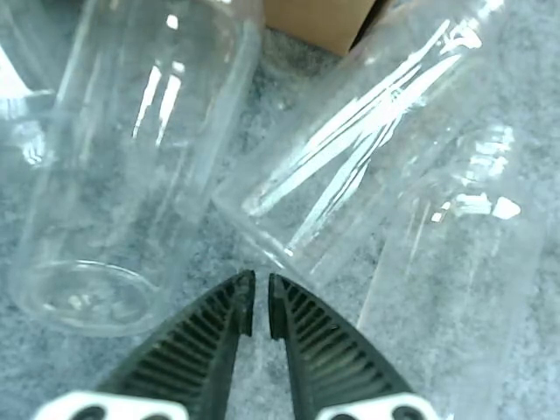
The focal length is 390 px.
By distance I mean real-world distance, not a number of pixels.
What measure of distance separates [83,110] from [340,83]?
8.9 cm

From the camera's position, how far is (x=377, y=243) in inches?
5.45

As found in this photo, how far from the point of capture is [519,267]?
14.3cm

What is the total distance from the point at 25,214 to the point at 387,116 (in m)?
0.126

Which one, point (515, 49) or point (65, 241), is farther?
point (515, 49)

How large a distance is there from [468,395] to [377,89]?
11.2cm

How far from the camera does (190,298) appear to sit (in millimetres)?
130

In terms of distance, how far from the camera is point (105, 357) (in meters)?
0.125

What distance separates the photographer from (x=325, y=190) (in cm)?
13.8

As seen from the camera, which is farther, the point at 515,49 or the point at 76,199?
the point at 515,49

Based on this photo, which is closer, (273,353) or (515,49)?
(273,353)

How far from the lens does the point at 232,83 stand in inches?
5.47

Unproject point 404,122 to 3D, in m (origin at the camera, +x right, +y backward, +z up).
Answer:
(0.041, -0.144, 0.032)

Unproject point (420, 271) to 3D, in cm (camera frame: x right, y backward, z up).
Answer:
(4.6, -13.9, -2.2)

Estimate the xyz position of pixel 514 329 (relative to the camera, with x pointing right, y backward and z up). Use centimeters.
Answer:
(7.9, -14.0, -4.2)

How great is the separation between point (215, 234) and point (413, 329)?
75 millimetres

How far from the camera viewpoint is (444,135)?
0.145m

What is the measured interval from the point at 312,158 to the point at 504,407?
10.9 cm

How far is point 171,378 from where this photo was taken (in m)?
0.079

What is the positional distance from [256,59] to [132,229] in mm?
73

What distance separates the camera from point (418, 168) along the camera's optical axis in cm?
14.2
